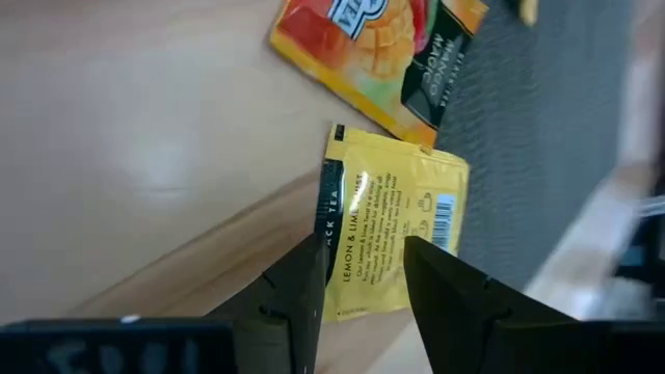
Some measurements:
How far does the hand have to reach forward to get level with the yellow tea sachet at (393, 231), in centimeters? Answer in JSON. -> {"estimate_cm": 1.4}
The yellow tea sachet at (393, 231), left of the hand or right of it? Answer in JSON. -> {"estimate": "right"}
